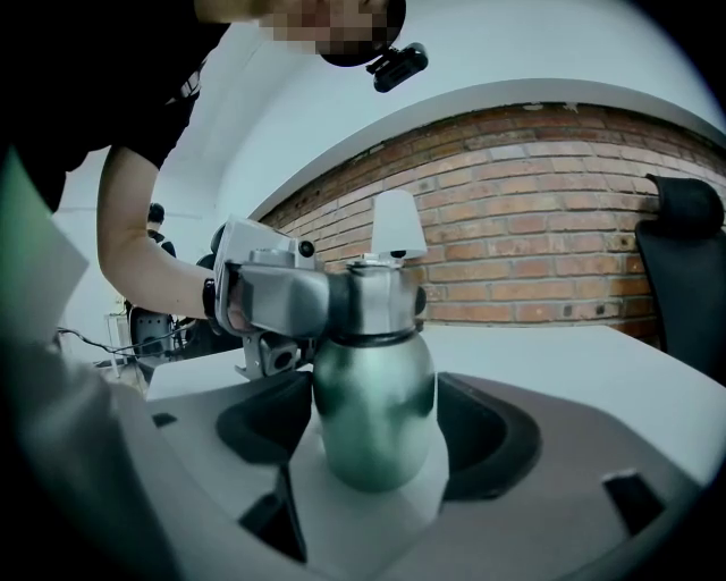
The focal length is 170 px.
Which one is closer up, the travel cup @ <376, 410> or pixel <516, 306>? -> Looks like the travel cup @ <376, 410>.
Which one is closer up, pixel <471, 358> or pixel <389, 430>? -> Looks like pixel <389, 430>.
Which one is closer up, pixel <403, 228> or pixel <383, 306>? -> Looks like pixel <383, 306>.
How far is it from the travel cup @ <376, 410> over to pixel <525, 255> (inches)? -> Around 21.0 inches, point to point.
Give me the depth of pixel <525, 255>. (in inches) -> Depth: 14.3 inches.
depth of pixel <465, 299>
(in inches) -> It's 18.2 inches away.
